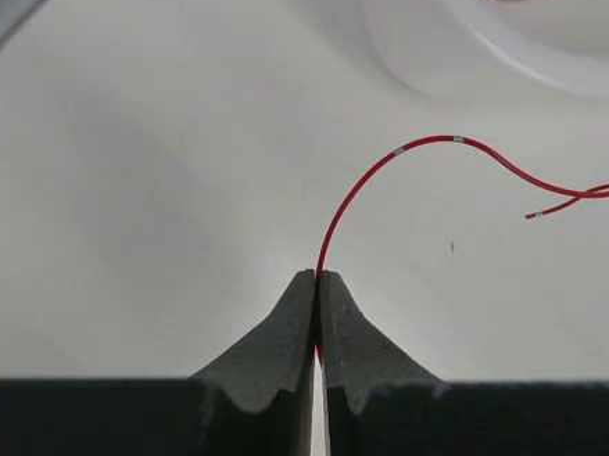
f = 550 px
<question>Tell me how far into the scene the point at (x=605, y=261) sits, measured from the camera. Answer in cm.</question>
<answer>approx. 38.3 cm</answer>
<question>Report the point-to-point distance between the point at (x=121, y=58) and the point at (x=509, y=130). Answer in cm.</question>
<answer>approx. 26.2 cm</answer>
<question>Could you estimate how far the point at (x=325, y=204) is from the camera, in cm?</question>
<answer>approx. 35.1 cm</answer>
<question>Please tell me the depth of the point at (x=462, y=99) as seen from the camera. Answer in cm.</question>
<answer>approx. 36.5 cm</answer>
<question>Tell me the distance between the point at (x=577, y=322) and the point at (x=579, y=111). Answer in cm.</question>
<answer>approx. 15.1 cm</answer>
<question>What's the z-distance of the point at (x=579, y=111) from the camera, in cm?</question>
<answer>approx. 38.1 cm</answer>
